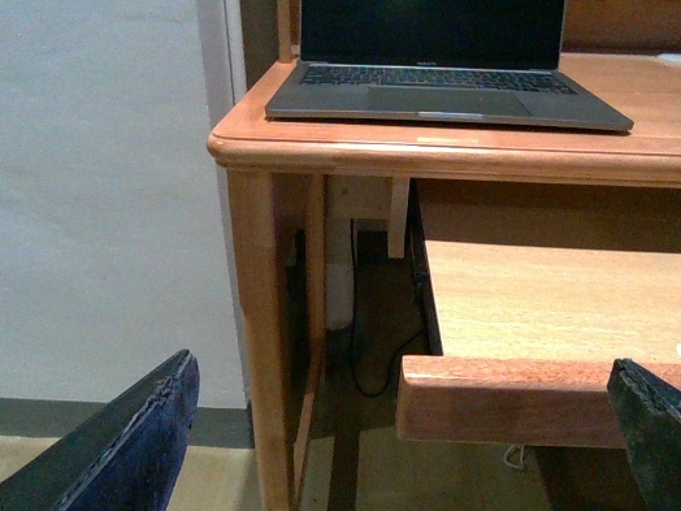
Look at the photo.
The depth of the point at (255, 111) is 442 millimeters.
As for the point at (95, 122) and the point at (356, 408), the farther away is the point at (356, 408).
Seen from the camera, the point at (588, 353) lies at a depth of 300 millimeters.
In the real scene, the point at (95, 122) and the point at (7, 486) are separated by 703 millimeters, point to point.
